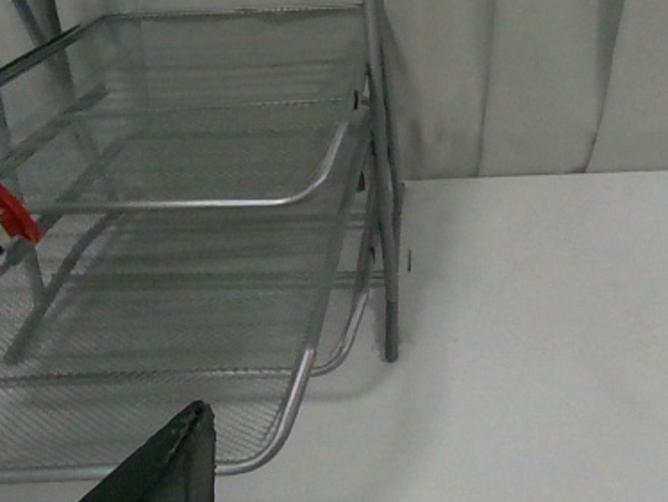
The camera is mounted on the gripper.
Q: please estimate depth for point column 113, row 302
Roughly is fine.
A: 62 centimeters.
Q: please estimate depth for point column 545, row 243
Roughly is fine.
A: 65 centimeters.
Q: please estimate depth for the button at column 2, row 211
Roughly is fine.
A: 37 centimeters.
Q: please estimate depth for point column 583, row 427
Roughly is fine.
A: 45 centimeters.
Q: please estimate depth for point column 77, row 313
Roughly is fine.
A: 61 centimeters.
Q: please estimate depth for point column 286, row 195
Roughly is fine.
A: 39 centimeters.
